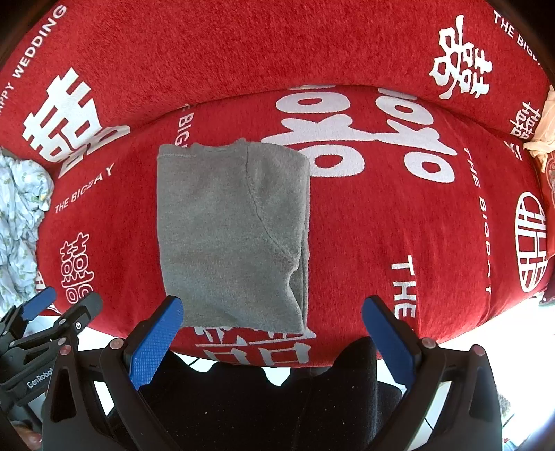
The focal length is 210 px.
Question: What's farther from the viewpoint: the spot at pixel [394, 232] or the spot at pixel [166, 115]? Use a full sentence.
Answer: Checking the spot at pixel [394, 232] against the spot at pixel [166, 115], the farther from the camera turns out to be the spot at pixel [166, 115].

Question: Checking: how far is the spot at pixel [355, 306] from my camera right now? Use a full sentence.
Answer: The image puts the spot at pixel [355, 306] at a depth of 12 inches.

Question: Let me know the depth of the spot at pixel [289, 161]. Tell me briefly.
Answer: The depth of the spot at pixel [289, 161] is 11 inches.

Question: how about the spot at pixel [223, 312], is it farther than 8 inches from the camera
Answer: yes

